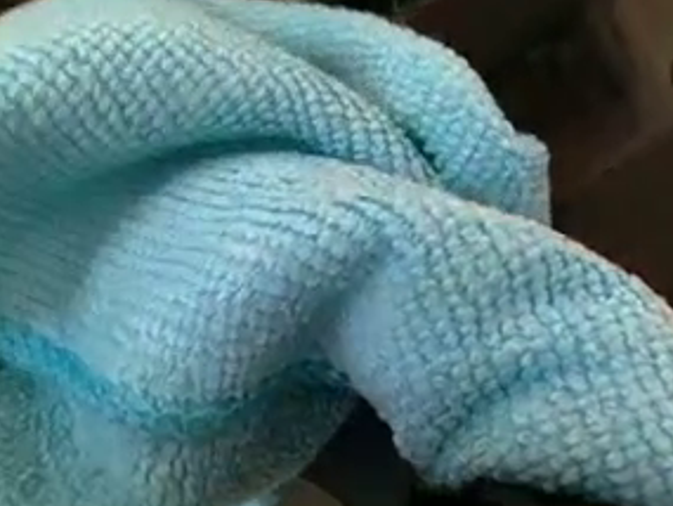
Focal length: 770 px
Are the camera and point <390, 74> separated by more than 20 centimetres? (yes/no) Answer: No.
Does point <17, 282> lie beyond 3.7 centimetres of the camera? (yes/no) Answer: Yes.
is point <468, 344> behind point <624, 5> depth-wise
(yes/no) Answer: No.
